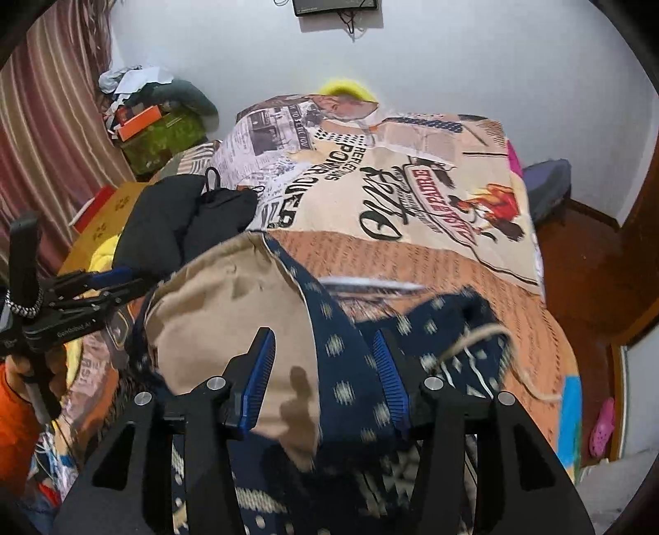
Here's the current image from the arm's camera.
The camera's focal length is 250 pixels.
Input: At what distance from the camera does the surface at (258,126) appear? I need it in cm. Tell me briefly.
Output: The surface at (258,126) sits 54.5cm from the camera.
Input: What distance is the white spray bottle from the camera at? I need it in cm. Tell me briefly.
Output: I can't answer that: there isn't a white spray bottle in the photo.
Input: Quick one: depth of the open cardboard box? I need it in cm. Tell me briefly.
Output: I'd need a view that shows the open cardboard box, and this one doesn't.
